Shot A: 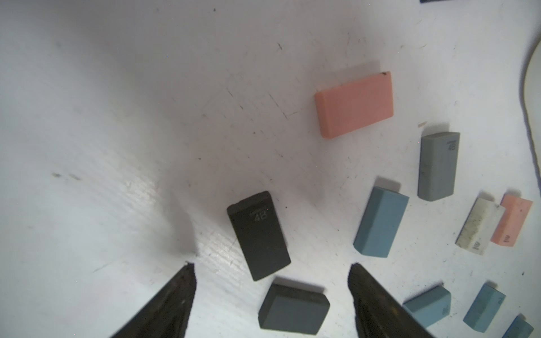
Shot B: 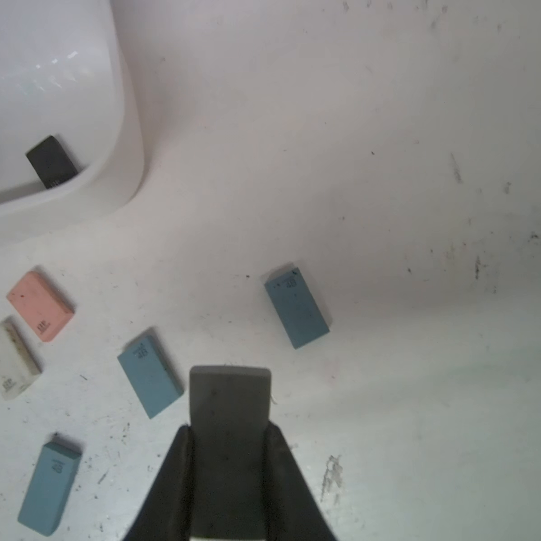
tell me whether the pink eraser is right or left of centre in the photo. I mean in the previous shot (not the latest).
right
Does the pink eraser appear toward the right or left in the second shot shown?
left
